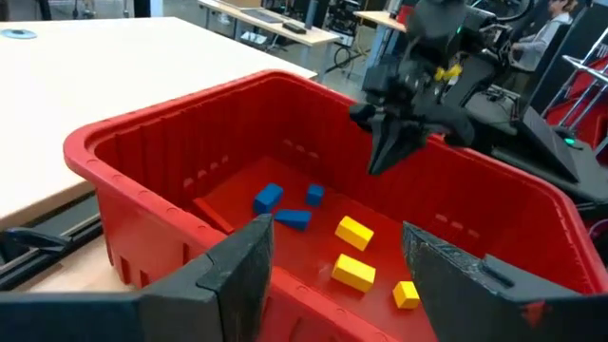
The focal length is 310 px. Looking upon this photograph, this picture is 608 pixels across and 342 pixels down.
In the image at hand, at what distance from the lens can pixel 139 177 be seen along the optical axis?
1.320 ft

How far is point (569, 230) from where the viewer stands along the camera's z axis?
1.359ft

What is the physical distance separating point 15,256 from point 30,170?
14.6 centimetres

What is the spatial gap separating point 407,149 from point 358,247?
0.222 m

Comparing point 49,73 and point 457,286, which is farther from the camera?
point 49,73

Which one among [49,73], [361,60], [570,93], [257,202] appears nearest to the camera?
[257,202]

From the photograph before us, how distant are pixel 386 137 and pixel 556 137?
41.75 inches

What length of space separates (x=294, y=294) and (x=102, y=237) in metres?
0.363

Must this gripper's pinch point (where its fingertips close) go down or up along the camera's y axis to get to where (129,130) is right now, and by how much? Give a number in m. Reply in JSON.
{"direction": "up", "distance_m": 0.070}

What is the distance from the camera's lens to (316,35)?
2.501m

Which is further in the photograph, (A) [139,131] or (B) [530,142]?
(B) [530,142]

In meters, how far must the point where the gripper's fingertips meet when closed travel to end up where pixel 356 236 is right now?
0.455

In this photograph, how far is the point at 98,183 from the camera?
10.94 inches

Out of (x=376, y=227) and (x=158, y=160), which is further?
(x=376, y=227)

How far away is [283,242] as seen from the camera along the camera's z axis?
528mm

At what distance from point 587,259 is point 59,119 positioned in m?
0.867

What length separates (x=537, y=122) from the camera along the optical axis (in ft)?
3.445

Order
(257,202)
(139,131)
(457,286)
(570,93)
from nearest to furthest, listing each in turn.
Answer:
(457,286), (139,131), (257,202), (570,93)

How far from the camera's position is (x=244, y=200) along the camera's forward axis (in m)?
0.582

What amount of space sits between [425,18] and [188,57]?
0.853m

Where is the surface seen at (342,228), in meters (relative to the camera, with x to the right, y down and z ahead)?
(0.065, 0.099, 0.558)

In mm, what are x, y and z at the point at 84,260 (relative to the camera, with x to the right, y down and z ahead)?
(-303, 118, 414)

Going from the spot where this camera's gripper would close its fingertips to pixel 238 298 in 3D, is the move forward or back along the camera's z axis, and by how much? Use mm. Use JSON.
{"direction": "back", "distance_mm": 36}

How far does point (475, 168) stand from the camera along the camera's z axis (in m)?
0.523

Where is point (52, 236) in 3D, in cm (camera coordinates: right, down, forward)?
(-32.7, 8.0, 39.2)

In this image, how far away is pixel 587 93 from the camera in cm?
200.0

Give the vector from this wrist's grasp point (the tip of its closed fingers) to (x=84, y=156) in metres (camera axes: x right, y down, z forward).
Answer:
(-0.222, -0.036, 0.181)
